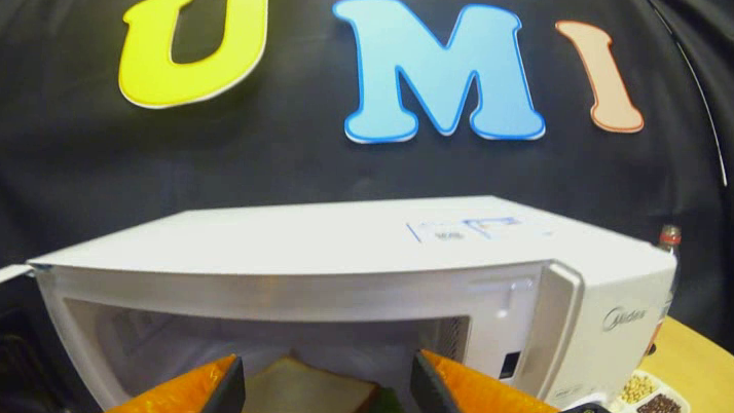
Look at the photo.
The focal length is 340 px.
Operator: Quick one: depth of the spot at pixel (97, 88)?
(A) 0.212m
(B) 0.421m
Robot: (B)
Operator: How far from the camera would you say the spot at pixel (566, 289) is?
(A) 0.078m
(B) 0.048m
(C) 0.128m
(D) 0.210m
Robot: (C)
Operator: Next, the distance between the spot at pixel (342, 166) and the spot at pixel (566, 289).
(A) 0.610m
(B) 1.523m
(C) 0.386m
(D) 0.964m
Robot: (C)
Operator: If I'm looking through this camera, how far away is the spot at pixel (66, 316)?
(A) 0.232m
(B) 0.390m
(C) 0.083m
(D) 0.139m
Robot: (D)
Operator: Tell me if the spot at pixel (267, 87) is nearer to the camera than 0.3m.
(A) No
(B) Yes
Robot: (A)
